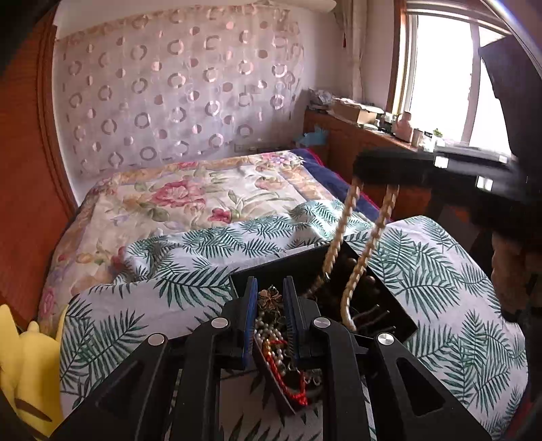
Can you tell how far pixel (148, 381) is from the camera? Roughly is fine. 4 centimetres
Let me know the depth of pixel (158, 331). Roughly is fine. 18 centimetres
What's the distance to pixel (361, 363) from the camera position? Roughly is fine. 6 centimetres
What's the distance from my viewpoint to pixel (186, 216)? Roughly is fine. 77 centimetres
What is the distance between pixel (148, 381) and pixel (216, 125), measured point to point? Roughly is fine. 199 centimetres
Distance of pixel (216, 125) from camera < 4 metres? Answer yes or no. Yes
